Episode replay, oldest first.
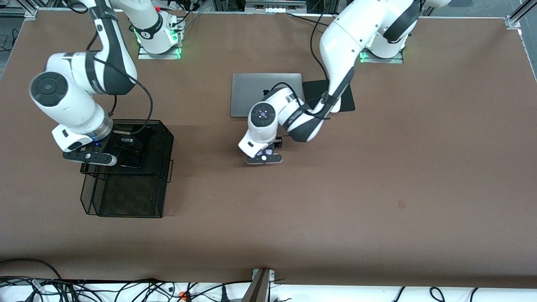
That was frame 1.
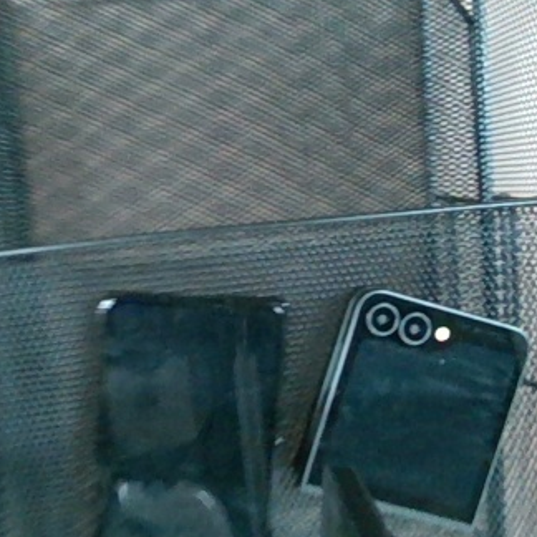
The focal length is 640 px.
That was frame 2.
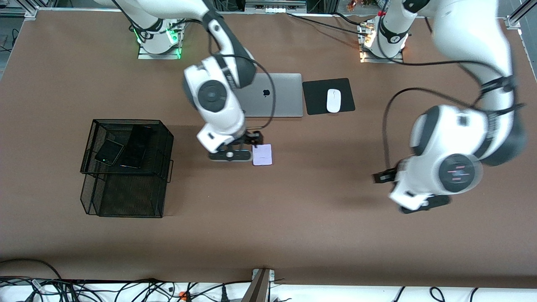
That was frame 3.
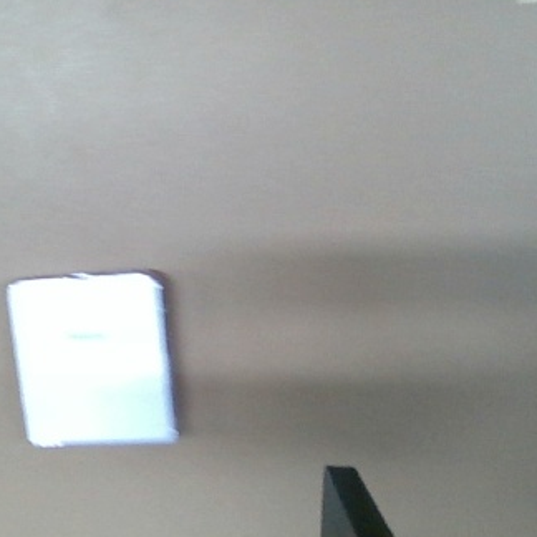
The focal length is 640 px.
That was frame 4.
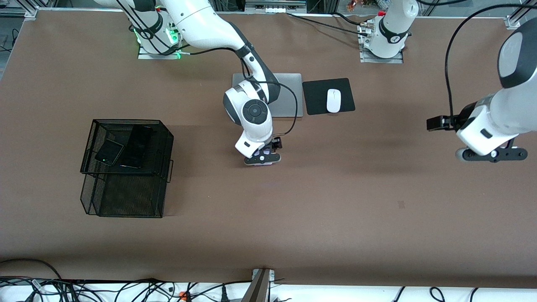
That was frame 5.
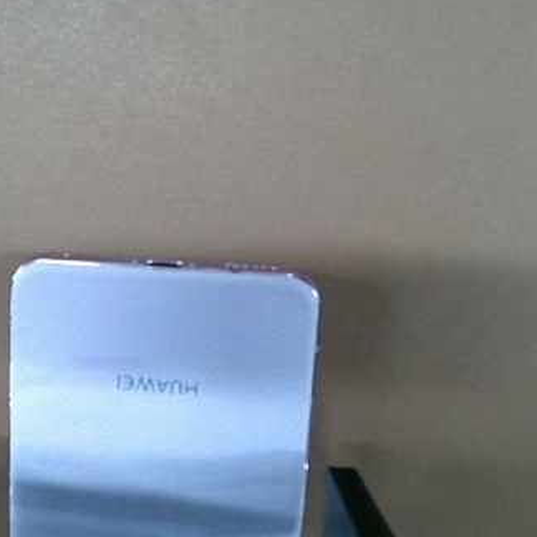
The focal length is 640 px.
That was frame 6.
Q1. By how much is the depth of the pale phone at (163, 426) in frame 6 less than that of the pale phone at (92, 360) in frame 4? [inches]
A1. 6.8 inches

